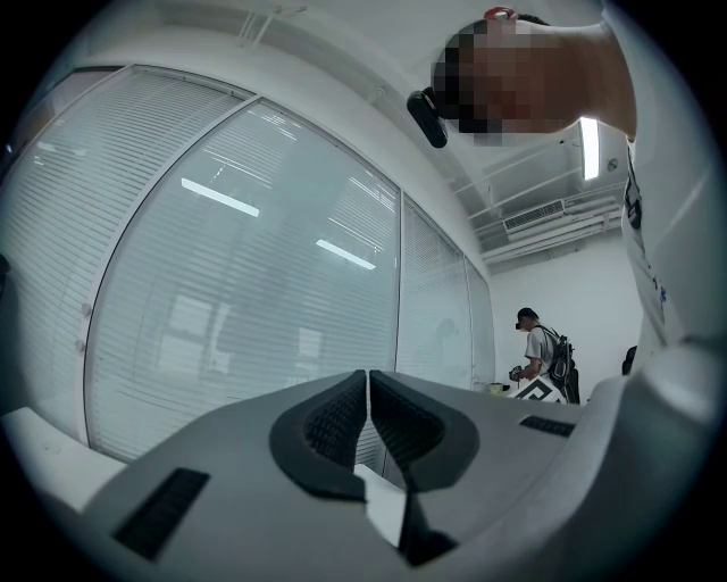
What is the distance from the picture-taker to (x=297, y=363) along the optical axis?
479 mm

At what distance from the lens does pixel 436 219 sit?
1.347m

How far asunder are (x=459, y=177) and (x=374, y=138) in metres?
1.435

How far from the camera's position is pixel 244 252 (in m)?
0.438

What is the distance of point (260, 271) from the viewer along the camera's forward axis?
0.462 metres

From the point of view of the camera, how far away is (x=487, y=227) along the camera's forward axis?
7.248 ft

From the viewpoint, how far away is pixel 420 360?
825 millimetres

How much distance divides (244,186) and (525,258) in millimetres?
3201

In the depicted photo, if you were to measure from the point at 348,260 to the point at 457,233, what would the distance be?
4.891 feet

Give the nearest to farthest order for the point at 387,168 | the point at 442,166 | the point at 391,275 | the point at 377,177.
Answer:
the point at 391,275 → the point at 377,177 → the point at 387,168 → the point at 442,166

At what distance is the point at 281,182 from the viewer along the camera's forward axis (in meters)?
0.545

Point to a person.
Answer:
(545, 358)

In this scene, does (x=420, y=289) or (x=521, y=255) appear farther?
(x=521, y=255)

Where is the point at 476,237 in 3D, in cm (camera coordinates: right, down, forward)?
(168.4, -78.5, 229.6)

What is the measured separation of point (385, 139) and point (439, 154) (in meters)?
0.927

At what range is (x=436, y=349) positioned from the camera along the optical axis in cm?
94.3

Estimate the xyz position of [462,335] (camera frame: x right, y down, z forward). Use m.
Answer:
(0.769, 0.377, 1.231)

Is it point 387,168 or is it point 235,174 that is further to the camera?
point 387,168
